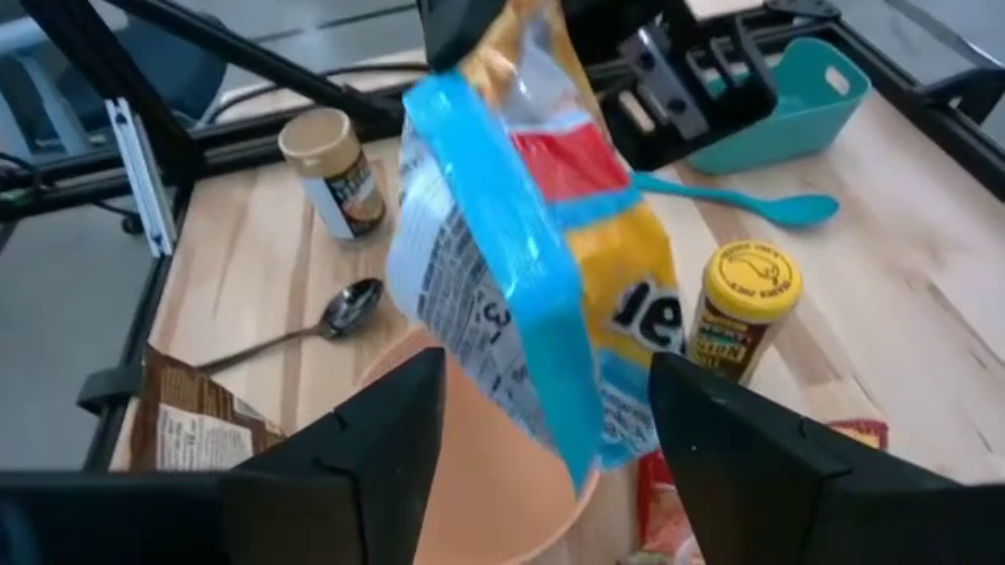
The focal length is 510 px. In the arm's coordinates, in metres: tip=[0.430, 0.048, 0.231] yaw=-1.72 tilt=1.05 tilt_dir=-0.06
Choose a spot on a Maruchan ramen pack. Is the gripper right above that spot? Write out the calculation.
Maruchan ramen pack: at (531, 261)
Where the gripper would land: (550, 371)
Offset right in the image ≈ -0.001 m
Offset up in the image ≈ -0.001 m
Image right, in the arm's axes = (cos(yaw), sin(yaw)) = (cos(-1.72), sin(-1.72)) = (-0.149, -0.989)
Image up, in the arm's axes = (-sin(yaw), cos(yaw)) = (0.989, -0.149)
Move = offset right × image right + offset up × image up = -0.001 × (-0.149, -0.989) + (-0.001) × (0.989, -0.149) = (-0.001, 0.001) m
Goal = tip + move = (0.430, 0.048) + (-0.001, 0.001) = (0.429, 0.049) m
Length of the move = √((-0.001)² + 0.001²) = 0.001 m
Lined up (within 0.02 m)? 0.001 < 0.02, so yes
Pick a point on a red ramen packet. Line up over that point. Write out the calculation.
Red ramen packet: at (661, 539)
Where the gripper would land: (550, 371)
Offset right in the image ≈ 0.046 m
Offset up in the image ≈ 0.011 m (measured parallel to the ground, though from here the point appears below the landing spot)
Image right, in the arm's axes = (cos(yaw), sin(yaw)) = (cos(-1.72), sin(-1.72)) = (-0.149, -0.989)
Image up, in the arm's axes = (-sin(yaw), cos(yaw)) = (0.989, -0.149)
Move = offset right × image right + offset up × image up = 0.046 × (-0.149, -0.989) + 0.011 × (0.989, -0.149) = (0.004, -0.047) m
Goal = tip + move = (0.430, 0.048) + (0.004, -0.047) = (0.434, 0.001) m
Length of the move = √(0.004² + (-0.047)²) = 0.047 m
Lined up before the move (within 0.02 m)? 0.047 ≥ 0.02, so no
